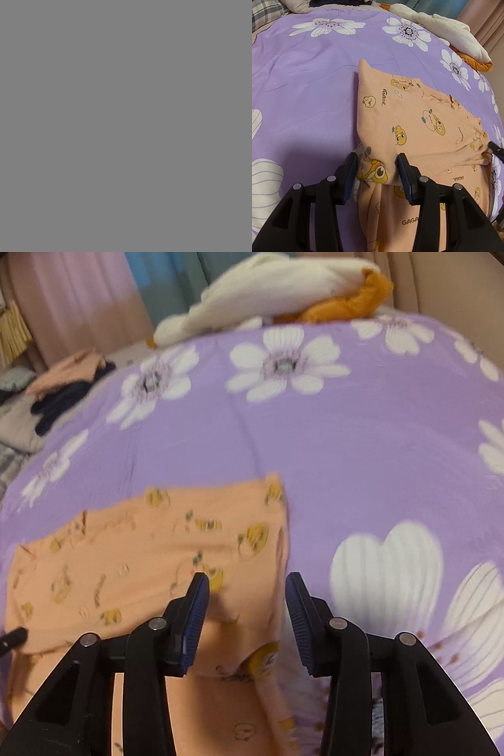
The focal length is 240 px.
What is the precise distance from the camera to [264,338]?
419 mm

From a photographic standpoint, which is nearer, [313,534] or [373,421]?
[313,534]

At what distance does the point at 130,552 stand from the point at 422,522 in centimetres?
24.7

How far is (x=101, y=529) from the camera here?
0.226 meters

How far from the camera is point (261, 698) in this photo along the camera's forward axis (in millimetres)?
98

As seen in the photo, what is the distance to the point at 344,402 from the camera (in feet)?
0.924

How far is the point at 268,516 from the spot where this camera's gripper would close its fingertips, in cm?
6.3

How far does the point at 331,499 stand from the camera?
18.9 cm

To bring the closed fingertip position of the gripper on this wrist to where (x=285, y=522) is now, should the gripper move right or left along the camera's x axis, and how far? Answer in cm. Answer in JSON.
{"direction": "right", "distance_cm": 2.5}

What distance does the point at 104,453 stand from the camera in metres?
0.364

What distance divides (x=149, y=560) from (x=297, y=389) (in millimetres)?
305

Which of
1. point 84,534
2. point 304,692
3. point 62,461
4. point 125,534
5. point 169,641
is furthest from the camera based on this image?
point 62,461

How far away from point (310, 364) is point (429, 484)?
32.7 cm

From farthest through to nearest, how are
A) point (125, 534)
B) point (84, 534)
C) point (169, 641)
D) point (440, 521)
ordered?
point (84, 534), point (125, 534), point (440, 521), point (169, 641)

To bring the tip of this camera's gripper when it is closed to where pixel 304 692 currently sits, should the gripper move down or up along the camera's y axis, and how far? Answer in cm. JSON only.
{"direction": "down", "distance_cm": 6.1}

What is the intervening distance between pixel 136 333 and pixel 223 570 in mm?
1437

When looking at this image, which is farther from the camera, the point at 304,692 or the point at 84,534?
the point at 84,534

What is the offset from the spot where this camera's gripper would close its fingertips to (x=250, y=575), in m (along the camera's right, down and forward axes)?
(0.000, 0.001, 0.020)

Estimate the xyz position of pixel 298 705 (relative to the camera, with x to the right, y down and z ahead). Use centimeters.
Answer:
(2.7, 11.2, 9.6)

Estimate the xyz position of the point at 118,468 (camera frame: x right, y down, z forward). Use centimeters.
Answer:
(-19.4, -5.4, 30.9)

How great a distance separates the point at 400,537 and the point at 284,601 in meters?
0.099

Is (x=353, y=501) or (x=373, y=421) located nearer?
(x=353, y=501)

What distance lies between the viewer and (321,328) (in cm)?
40.1

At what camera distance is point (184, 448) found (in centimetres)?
29.2

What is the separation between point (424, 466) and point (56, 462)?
27.03 inches

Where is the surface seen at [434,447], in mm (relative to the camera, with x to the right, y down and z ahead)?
(195, -64, 196)

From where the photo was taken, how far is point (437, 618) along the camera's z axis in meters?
0.107
